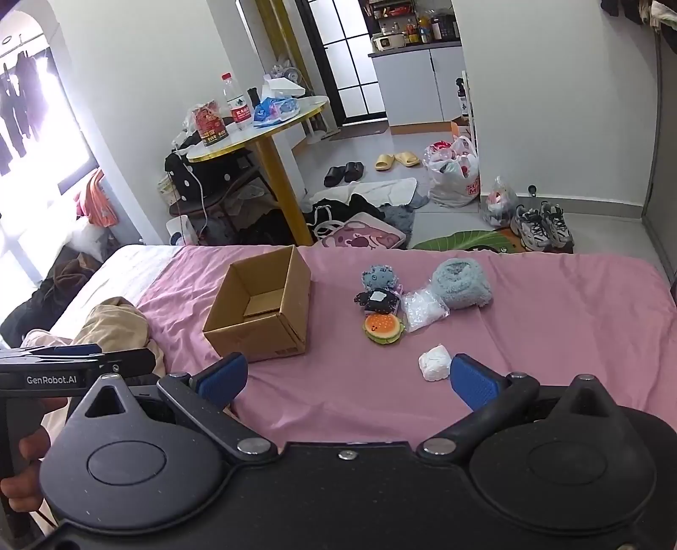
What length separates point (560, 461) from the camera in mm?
44

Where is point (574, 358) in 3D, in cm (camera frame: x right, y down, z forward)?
(31.0, 10.8, 34.1)

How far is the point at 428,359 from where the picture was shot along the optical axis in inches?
15.92

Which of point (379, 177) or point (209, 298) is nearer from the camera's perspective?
point (209, 298)

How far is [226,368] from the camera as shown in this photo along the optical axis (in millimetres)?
110

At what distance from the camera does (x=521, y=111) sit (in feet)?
3.370

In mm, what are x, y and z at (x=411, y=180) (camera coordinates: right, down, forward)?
(371, -589, 1762)

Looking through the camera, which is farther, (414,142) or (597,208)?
(414,142)

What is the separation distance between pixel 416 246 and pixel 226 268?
83.2 centimetres

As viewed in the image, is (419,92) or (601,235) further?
(419,92)

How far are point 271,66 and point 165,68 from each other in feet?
5.035

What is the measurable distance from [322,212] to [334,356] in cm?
108.1

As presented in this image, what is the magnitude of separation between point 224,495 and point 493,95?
1.405 metres

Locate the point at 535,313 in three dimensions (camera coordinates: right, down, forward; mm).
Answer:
(288, 50, 422)

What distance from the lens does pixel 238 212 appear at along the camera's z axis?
1.686m

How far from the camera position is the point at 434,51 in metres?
1.836

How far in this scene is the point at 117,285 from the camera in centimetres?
91.6

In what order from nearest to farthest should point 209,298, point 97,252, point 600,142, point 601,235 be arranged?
point 209,298, point 600,142, point 601,235, point 97,252

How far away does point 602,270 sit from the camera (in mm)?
422

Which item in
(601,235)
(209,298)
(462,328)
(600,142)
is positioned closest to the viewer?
(462,328)

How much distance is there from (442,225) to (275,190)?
0.756 m

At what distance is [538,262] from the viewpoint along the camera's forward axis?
49.2cm

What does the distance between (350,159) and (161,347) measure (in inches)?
81.00
